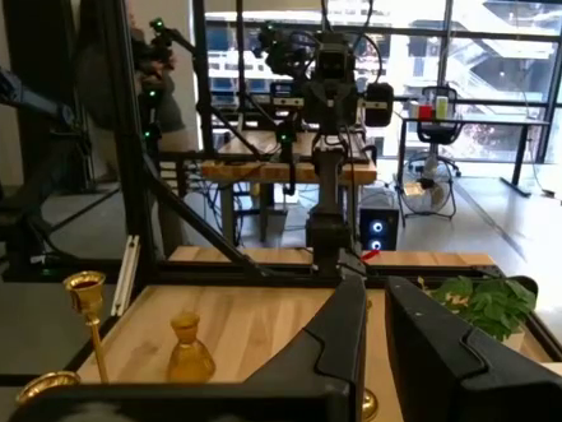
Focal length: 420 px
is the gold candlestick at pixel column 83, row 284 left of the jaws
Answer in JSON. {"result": true}
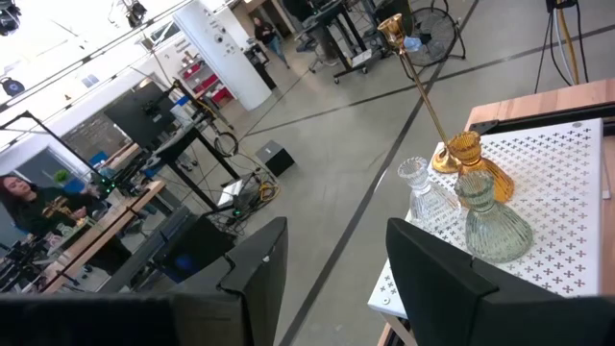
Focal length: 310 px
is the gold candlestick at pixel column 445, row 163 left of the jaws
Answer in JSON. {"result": false}
